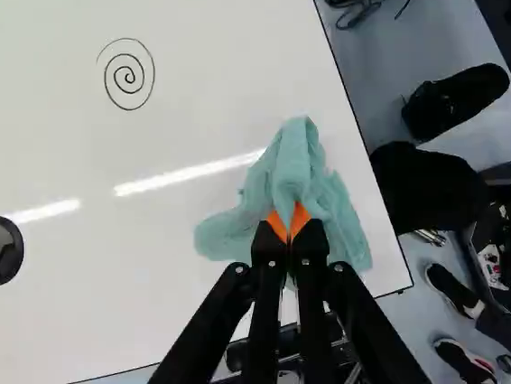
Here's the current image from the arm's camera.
Question: Can the hand, opened 30 millimetres, get around the black spiral drawing seen at (127, 60)? Reply YES or NO.
Answer: NO

Question: Say the depth of the black spiral drawing seen at (127, 60). Report lengths in mm.
Answer: 285 millimetres

Question: What is the depth value of the towel? Report lengths in mm.
Answer: 191 millimetres

